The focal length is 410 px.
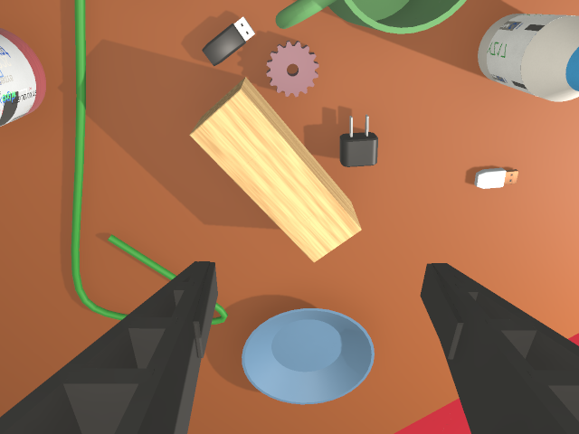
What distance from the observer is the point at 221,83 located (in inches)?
12.58

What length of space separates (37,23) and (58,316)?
28.2cm

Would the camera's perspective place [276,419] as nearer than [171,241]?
No

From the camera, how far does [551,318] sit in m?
0.444

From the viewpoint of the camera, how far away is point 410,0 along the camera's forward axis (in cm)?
29.0

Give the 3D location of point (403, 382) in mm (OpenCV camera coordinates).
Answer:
(135, 196, 483)

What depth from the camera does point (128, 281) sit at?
40.5 cm

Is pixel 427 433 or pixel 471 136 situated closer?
pixel 471 136

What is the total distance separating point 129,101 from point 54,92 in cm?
5.8

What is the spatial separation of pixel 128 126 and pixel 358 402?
16.04 inches

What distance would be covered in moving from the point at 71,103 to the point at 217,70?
12.1cm

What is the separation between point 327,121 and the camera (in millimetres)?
336

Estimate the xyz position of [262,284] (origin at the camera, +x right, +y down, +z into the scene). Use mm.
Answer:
(-27, 68, 411)

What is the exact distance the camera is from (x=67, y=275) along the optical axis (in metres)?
0.399

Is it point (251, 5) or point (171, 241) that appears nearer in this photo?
point (251, 5)

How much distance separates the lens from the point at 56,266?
15.51 inches

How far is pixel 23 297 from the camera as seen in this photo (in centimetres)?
41.0
